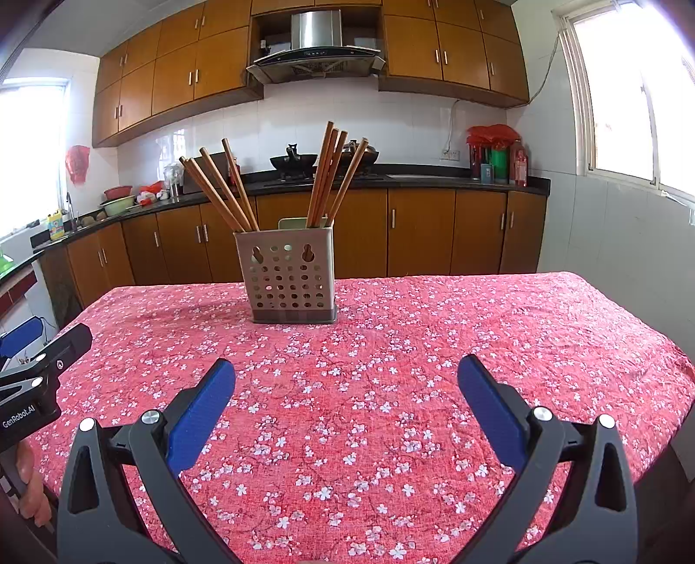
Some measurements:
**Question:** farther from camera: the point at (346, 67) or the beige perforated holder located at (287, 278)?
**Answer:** point at (346, 67)

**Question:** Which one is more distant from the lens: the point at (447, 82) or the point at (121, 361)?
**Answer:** point at (447, 82)

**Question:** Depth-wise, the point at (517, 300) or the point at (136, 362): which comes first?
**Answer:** point at (136, 362)

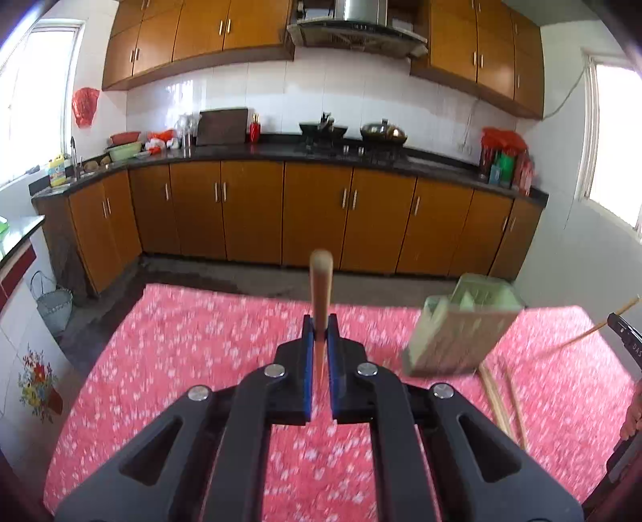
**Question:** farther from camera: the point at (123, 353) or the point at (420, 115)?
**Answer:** point at (420, 115)

